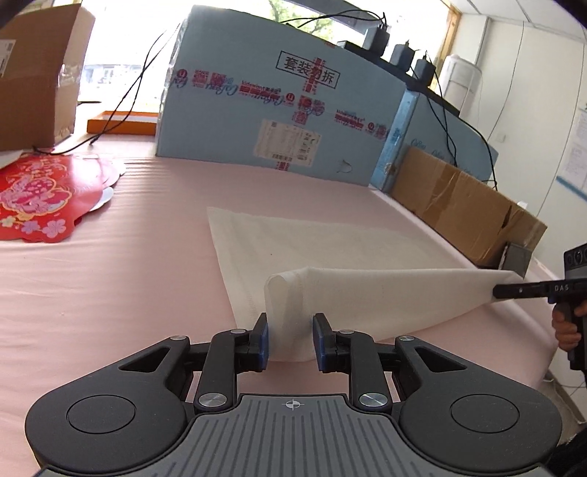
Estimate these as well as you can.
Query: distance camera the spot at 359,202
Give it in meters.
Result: Its depth is about 0.499 m.
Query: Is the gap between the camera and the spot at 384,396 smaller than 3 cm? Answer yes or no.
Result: no
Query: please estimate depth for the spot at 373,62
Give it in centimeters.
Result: Somewhere near 46.6 cm.
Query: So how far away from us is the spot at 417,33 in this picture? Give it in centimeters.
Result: Somewhere near 213.7 cm.
